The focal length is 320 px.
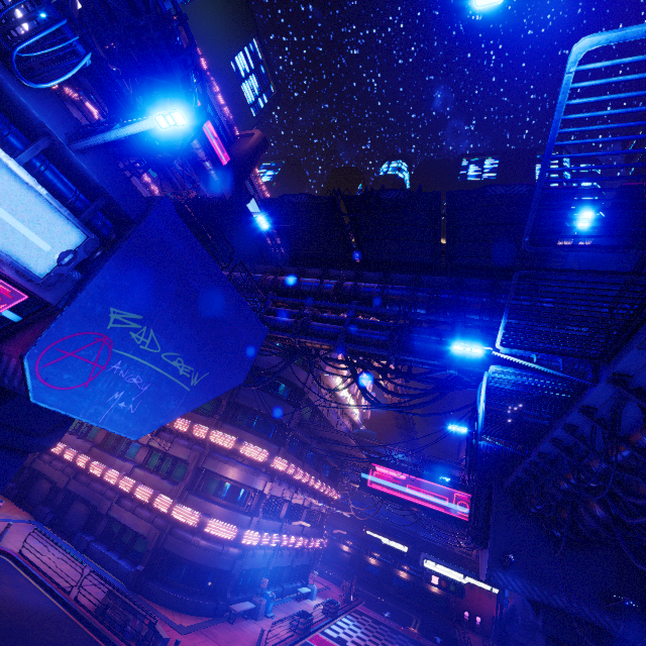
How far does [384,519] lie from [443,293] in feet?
179

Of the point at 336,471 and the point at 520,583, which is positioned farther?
the point at 336,471

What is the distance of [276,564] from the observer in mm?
25781

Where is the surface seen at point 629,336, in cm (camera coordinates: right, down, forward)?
(608, 27, 641)

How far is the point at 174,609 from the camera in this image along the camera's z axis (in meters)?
18.1

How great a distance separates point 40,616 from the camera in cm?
1366

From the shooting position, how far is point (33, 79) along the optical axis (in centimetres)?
621

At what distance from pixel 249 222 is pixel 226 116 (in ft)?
164

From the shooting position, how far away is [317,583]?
122 ft

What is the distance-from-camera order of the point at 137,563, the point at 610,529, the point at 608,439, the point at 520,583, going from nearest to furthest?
the point at 608,439, the point at 610,529, the point at 520,583, the point at 137,563

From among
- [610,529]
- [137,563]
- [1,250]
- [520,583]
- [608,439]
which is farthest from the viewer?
[137,563]

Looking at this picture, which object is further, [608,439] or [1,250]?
[608,439]

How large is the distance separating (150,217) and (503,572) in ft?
77.5

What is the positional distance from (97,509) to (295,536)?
14716 millimetres

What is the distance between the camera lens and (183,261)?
10297 millimetres

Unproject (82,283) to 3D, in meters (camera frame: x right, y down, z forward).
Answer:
(-5.96, -0.99, 8.00)

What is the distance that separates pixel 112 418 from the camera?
349 inches

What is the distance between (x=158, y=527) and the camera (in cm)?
2039

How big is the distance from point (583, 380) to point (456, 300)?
733cm

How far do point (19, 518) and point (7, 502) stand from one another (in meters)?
3.40

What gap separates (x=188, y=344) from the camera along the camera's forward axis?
35.8 ft

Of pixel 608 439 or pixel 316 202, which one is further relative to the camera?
pixel 316 202

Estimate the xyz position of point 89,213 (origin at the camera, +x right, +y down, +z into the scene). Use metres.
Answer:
(-5.74, -2.69, 7.94)
